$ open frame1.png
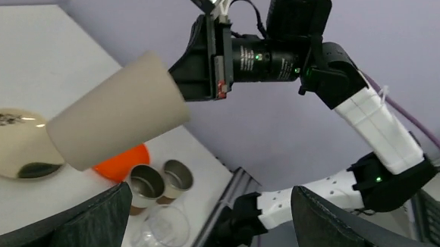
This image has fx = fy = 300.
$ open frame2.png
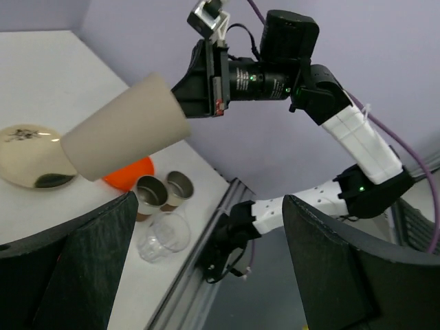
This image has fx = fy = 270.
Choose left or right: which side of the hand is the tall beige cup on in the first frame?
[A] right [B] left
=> B
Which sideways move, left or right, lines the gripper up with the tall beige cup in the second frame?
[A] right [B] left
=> B
